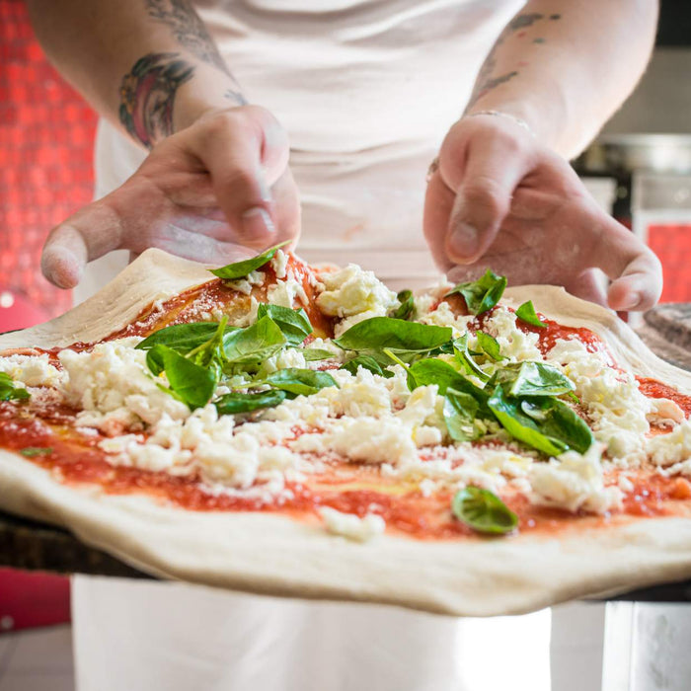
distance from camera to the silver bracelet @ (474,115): 69.0 centimetres.
